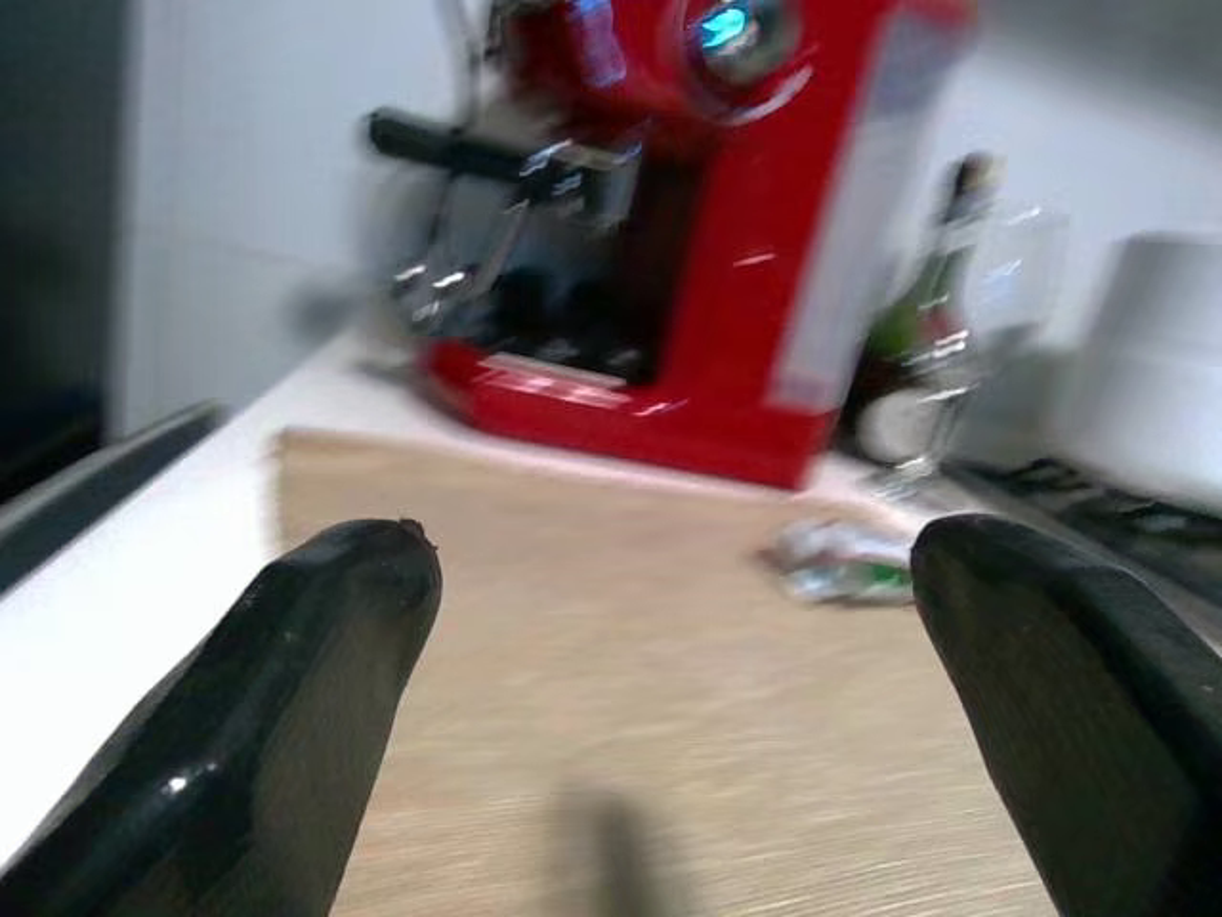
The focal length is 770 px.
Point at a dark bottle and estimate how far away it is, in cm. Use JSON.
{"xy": [888, 419], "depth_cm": 57.6}
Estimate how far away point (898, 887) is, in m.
0.168
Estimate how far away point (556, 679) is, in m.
0.209
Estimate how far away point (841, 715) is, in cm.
23.2
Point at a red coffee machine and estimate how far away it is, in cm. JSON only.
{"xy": [736, 144], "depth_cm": 40.1}
